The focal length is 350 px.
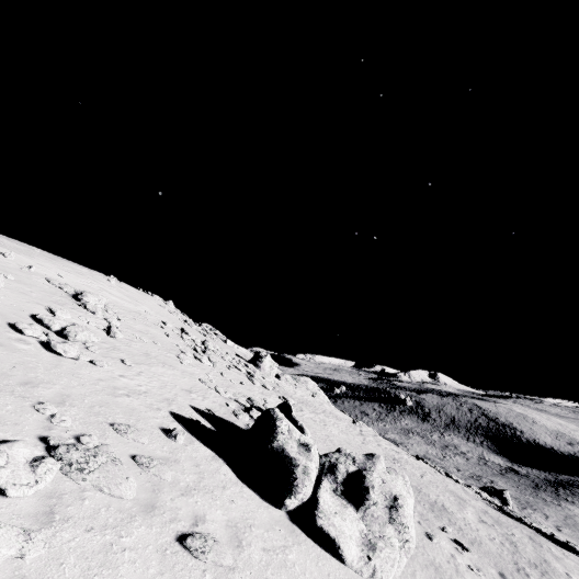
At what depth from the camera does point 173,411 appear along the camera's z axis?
13.0 metres

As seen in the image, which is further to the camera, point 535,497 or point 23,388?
point 535,497

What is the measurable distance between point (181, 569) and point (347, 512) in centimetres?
599

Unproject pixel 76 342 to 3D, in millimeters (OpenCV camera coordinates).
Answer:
(-9001, 2309, 14103)

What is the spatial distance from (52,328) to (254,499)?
10.5 meters

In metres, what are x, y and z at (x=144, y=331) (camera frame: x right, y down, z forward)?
(-9.48, 2.86, 22.07)

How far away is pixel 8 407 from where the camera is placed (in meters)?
8.13

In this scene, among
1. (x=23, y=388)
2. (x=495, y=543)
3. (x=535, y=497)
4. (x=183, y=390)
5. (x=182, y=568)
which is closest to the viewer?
(x=182, y=568)

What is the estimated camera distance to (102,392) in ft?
37.4

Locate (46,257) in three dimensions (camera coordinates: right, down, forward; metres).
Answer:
(-18.96, -2.37, 26.31)

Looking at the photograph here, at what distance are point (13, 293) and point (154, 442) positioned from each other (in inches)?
426

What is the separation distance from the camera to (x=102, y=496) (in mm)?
7074

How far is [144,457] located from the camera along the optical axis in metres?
8.93

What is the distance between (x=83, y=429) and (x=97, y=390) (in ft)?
8.45

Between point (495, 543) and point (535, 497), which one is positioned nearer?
point (495, 543)

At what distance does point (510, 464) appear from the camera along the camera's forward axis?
253 ft

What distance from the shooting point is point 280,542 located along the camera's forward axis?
8738mm

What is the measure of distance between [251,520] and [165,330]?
1971cm

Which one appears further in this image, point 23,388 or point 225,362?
point 225,362

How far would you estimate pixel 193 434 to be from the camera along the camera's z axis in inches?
476

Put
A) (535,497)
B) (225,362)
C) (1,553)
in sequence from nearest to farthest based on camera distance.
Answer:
(1,553) → (225,362) → (535,497)

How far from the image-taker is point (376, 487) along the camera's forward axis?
11.5 meters

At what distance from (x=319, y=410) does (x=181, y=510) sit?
2757cm
